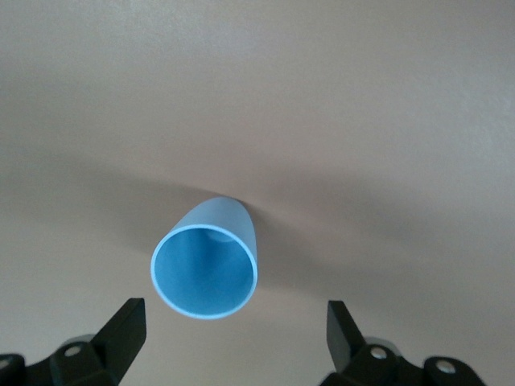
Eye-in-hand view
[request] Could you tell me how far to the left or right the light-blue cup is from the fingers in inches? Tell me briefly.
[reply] Estimate: 1.6 inches to the left.
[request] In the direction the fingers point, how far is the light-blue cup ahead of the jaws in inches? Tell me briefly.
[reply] The light-blue cup: 5.2 inches.
